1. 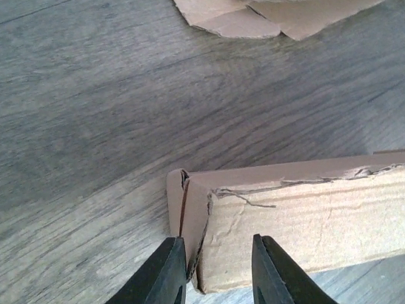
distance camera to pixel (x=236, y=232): 12.0 cm.
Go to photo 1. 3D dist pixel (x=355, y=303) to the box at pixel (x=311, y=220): 15.3 cm.
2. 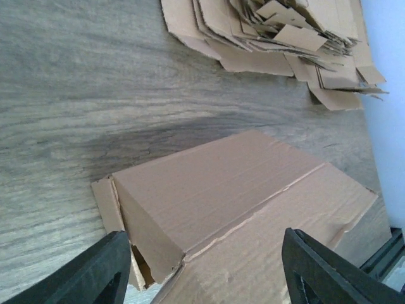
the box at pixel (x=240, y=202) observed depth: 17.4 cm.
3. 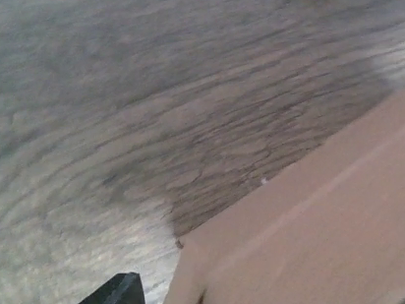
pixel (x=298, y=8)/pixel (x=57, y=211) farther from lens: Pixel (x=298, y=8).
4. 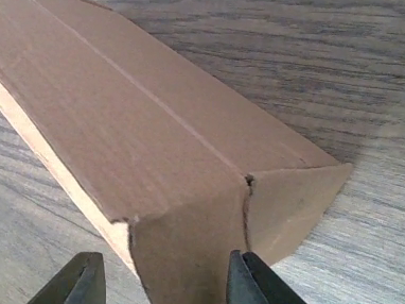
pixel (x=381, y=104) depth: 18.8 cm.
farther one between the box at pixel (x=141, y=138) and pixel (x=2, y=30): Pixel (x=2, y=30).
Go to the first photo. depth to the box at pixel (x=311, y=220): 12.9 cm.
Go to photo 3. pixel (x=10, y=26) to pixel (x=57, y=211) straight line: 11.0 cm.
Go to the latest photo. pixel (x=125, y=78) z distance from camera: 14.1 cm.
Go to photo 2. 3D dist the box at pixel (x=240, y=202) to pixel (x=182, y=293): 7.2 cm.
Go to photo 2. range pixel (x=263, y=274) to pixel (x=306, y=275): 6.6 cm.
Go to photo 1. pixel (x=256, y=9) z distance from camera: 24.8 cm.
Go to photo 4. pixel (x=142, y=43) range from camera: 21.4 cm.
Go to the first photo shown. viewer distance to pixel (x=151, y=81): 22.4 cm.
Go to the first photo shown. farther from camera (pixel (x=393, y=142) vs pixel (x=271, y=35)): Pixel (x=393, y=142).
